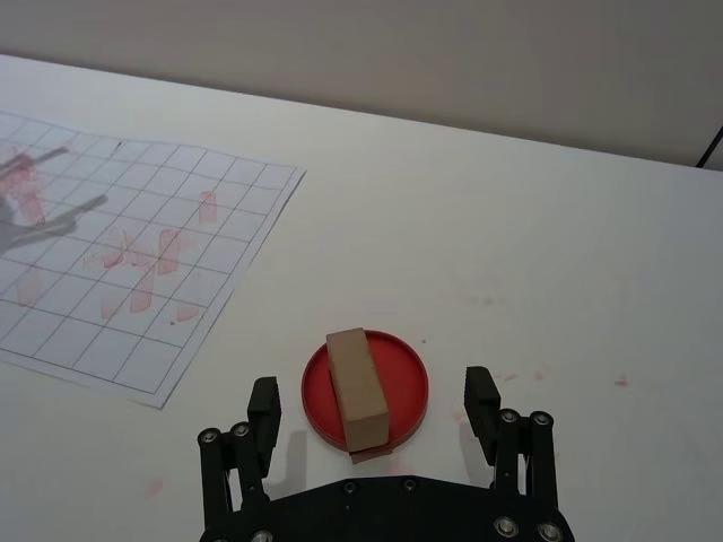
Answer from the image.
the stamp near (358, 385) camera range: 197 mm.
the spot at pixel (700, 501) vs the spot at pixel (272, 164) nearer camera: The spot at pixel (700, 501).
camera depth of the spot at pixel (674, 238): 309 mm.
the spot at pixel (606, 251) depth value: 300 mm.
the spot at pixel (176, 26) camera distance: 390 mm.
the spot at pixel (23, 519) depth from viewpoint: 192 mm.
